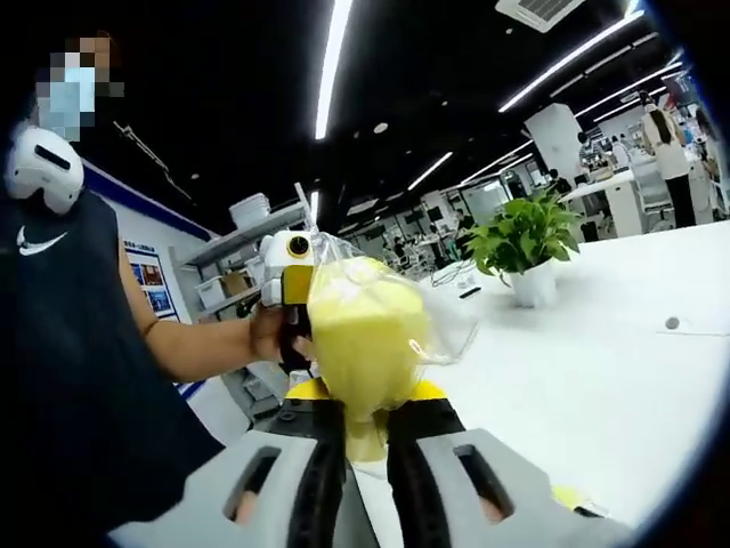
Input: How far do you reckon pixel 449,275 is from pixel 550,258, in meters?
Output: Straight line: 0.972 meters.
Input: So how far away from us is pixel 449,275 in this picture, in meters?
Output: I'd say 1.493 meters.
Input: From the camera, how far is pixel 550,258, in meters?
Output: Around 0.524 meters.
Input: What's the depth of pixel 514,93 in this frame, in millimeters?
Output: The camera is 2563 millimeters from pixel 514,93.
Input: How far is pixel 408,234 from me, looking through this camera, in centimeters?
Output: Approximately 588.0 centimeters.
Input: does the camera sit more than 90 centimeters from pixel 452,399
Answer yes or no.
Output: no
